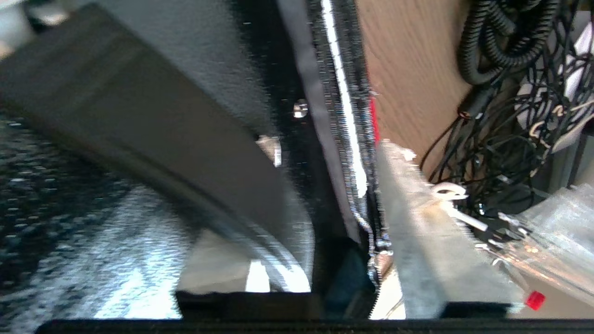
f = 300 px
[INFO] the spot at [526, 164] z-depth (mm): 573
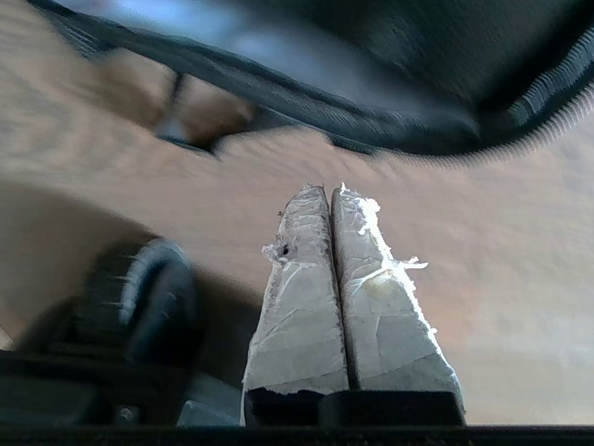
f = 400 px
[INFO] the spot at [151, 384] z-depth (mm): 309
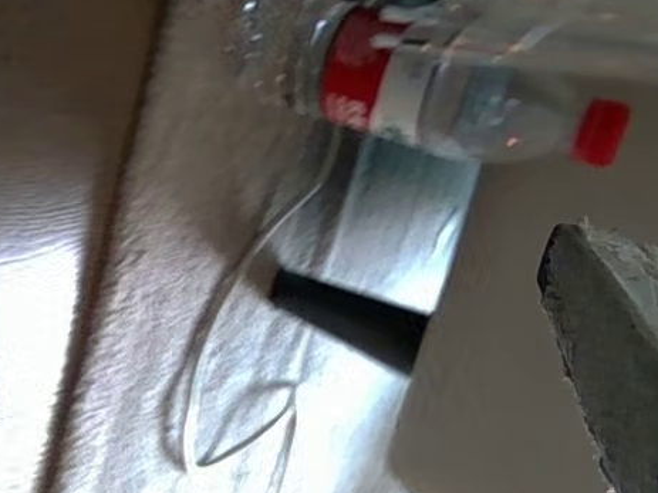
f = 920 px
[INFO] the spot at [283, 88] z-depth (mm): 547
